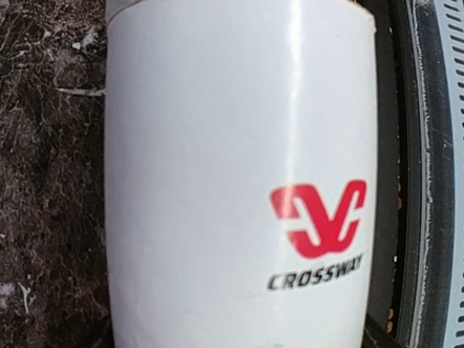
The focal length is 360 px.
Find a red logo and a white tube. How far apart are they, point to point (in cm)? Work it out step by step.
Red logo: pixel (330, 228), depth ≈ 5.7 cm
White tube: pixel (240, 123), depth ≈ 5.3 cm
Offset across the image ≈ 2.3 cm
Depth offset = 5.7 - 5.3 = 0.4 cm
Distance = √(offset across the image² + depth offset²) = √(2.3² + 0.4²) = 2.3 cm
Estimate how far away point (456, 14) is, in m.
0.256
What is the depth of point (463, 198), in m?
0.215
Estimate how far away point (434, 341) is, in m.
0.188
